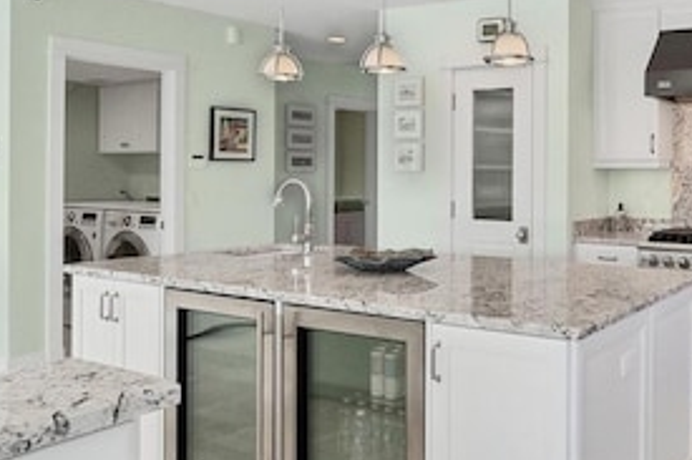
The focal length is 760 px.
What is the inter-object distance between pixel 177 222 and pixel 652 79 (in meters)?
3.46

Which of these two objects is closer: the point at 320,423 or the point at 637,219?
the point at 320,423

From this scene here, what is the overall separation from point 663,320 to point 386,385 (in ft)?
3.19

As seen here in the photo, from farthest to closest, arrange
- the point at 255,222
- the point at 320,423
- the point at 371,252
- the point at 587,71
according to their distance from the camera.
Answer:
the point at 255,222 > the point at 587,71 > the point at 371,252 > the point at 320,423

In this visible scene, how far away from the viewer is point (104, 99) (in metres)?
7.91

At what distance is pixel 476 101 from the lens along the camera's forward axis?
4.93 m

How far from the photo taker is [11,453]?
947 millimetres

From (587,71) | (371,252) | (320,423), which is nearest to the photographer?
(320,423)

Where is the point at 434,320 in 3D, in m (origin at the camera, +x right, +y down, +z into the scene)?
(0.27, 0.26, 2.27)

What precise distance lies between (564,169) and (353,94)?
4.23 metres

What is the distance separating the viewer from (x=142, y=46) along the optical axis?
5.48 metres

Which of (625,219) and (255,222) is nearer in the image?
(625,219)

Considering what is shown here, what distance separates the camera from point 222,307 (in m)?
2.87

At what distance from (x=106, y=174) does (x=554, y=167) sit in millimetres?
5278

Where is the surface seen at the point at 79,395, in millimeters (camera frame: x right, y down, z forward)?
(-314, 199, 1045)

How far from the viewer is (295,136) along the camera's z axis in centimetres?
789

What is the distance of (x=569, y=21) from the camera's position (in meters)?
4.45

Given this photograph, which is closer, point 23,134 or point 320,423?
point 320,423

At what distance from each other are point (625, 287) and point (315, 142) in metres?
5.90

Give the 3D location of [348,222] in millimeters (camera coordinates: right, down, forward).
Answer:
(79, -107, 8962)

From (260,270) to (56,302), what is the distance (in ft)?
8.23

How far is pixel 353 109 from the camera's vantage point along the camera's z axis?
27.8 feet

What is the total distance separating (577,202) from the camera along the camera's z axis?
460 centimetres
